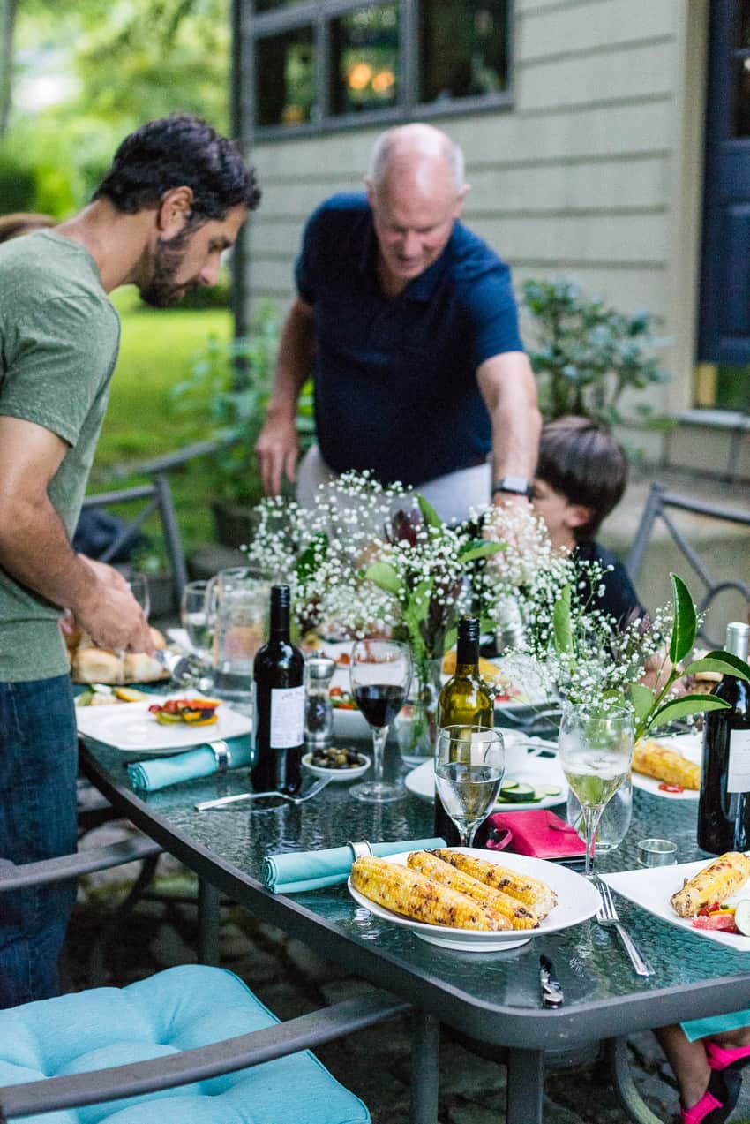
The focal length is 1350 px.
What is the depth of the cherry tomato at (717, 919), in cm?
177.5
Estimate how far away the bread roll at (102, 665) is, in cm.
293.8
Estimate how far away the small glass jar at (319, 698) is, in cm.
255.5
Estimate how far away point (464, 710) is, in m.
2.23
